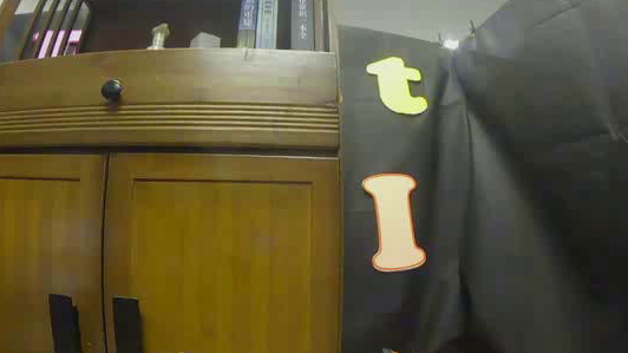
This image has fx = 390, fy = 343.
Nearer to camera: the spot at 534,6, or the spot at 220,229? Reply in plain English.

The spot at 220,229 is closer.

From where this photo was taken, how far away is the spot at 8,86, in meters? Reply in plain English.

The spot at 8,86 sits about 0.388 metres away.

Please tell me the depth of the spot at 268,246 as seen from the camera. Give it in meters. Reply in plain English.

About 0.410 metres from the camera.

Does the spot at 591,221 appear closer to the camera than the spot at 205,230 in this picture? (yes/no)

No

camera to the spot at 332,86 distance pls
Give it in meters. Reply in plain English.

Looks like 0.460 metres.

